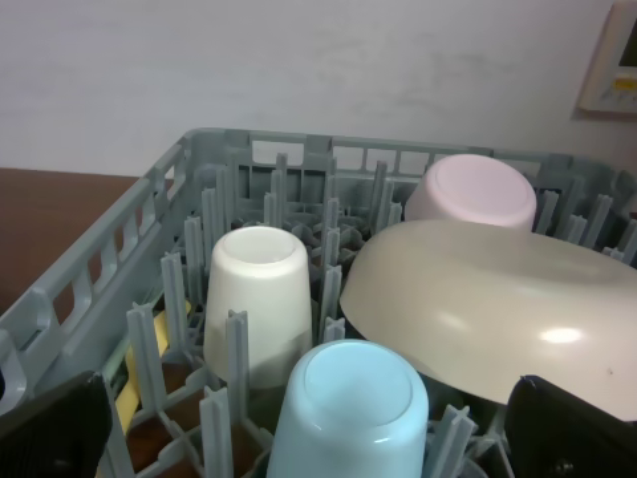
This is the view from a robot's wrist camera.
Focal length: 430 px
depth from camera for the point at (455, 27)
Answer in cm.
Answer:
It's about 53.4 cm away.
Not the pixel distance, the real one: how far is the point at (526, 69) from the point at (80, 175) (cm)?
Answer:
Straight line: 62.8 cm.
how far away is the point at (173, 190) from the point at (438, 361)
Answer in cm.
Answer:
Close to 31.9 cm.
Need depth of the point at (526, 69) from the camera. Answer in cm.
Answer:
Roughly 55.7 cm.
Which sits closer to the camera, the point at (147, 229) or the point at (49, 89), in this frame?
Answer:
The point at (147, 229) is closer.
